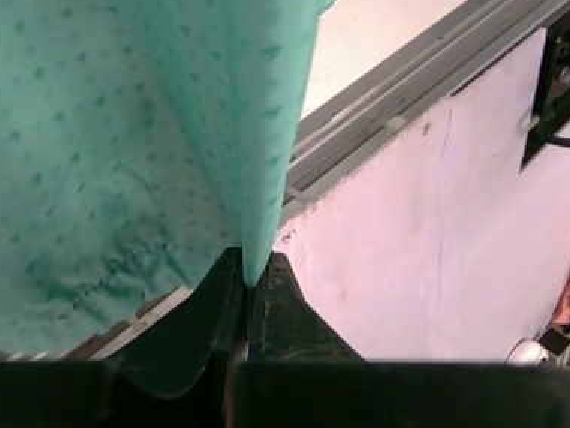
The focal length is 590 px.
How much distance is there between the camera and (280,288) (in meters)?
0.114

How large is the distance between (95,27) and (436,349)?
0.431 metres

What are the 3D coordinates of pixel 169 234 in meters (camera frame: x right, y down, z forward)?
(-0.036, 0.006, 0.183)

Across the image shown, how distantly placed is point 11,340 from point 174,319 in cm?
10.5

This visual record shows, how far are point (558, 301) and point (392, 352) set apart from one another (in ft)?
1.305

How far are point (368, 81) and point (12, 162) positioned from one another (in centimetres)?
16.8

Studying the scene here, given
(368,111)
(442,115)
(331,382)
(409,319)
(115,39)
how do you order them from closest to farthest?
(331,382), (115,39), (368,111), (442,115), (409,319)

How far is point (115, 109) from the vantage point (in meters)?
0.165

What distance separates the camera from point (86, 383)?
3.9 centimetres

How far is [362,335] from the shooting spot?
1.279ft

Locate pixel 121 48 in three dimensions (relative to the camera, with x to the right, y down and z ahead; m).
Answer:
(-0.044, -0.045, 0.157)

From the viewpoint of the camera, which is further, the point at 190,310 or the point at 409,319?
the point at 409,319

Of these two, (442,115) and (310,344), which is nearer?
(310,344)

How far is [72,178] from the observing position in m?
0.164

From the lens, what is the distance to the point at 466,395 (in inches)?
1.30

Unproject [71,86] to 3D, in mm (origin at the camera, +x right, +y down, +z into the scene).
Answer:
(-57, -34, 155)

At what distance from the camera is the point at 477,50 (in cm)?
31.9

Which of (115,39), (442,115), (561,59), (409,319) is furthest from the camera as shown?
(409,319)

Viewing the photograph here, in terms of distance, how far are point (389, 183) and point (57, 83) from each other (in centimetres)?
20.2

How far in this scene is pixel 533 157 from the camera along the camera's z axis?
44.4 centimetres

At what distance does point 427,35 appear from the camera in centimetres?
28.2

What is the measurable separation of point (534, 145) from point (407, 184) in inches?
6.35

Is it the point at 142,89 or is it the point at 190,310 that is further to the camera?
the point at 142,89
